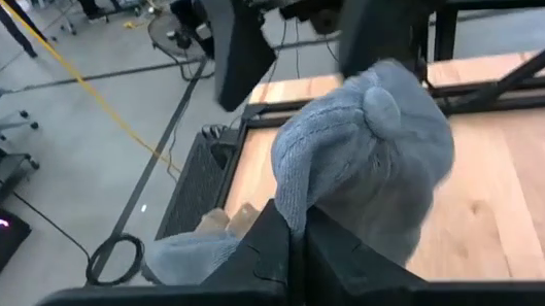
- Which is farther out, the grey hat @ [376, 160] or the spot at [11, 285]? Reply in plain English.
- That's the spot at [11, 285].
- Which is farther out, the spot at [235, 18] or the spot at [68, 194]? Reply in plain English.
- That's the spot at [68, 194].
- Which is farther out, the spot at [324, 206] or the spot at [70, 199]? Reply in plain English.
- That's the spot at [70, 199].
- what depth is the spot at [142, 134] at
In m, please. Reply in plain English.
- About 2.48 meters.
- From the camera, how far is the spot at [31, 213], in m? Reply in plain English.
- That's 2.23 meters.
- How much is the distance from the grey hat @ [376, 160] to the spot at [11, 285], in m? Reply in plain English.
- My estimate is 2.47 meters.
